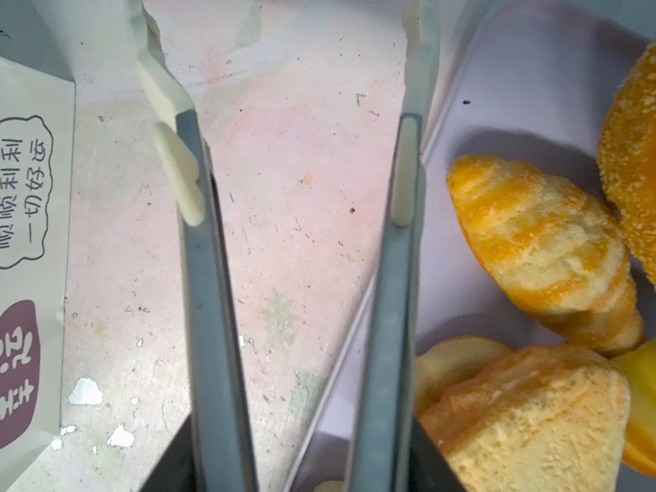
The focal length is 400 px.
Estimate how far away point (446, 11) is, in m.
0.240
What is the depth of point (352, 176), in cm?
24.8
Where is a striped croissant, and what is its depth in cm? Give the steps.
Pixel: (541, 232)
Endpoints: (514, 303), (585, 193)
Apparent size = sqrt((585 - 514)^2 + (303 - 193)^2) = 131 px
Real size ≈ 6.6 cm
Distance from the camera = focal length * real size / apparent size = 400 * 6.6 / 131 = 20.2 cm
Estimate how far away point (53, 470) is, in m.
0.262
